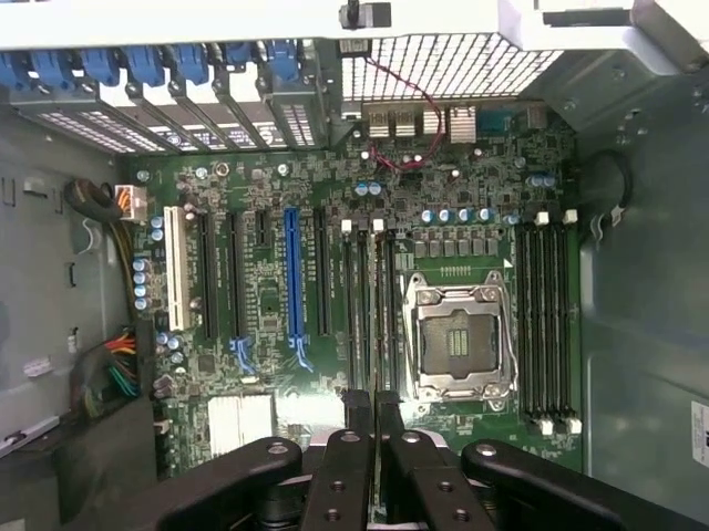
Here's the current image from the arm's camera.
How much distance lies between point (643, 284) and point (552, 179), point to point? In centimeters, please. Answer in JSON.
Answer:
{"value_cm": 9.8}
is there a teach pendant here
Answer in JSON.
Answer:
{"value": false}
